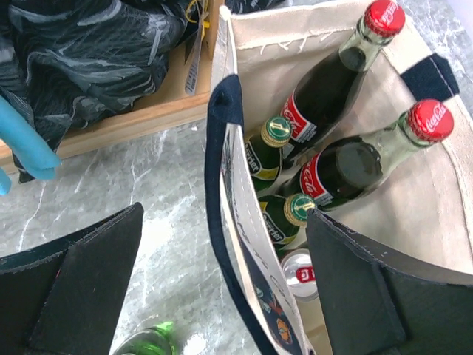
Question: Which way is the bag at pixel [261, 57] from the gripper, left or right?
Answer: Right.

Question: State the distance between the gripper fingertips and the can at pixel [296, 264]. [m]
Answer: Around 0.172 m.

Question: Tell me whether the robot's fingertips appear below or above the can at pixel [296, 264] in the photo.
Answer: Above.

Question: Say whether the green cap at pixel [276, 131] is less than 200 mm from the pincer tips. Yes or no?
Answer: Yes.

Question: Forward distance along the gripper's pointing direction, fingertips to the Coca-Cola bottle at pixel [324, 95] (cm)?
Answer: Around 14.9 cm.

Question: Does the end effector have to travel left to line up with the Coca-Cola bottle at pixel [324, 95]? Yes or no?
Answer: No.

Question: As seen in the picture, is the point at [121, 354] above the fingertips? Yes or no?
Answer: No.

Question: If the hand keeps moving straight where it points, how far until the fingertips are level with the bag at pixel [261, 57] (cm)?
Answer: Around 16.0 cm.

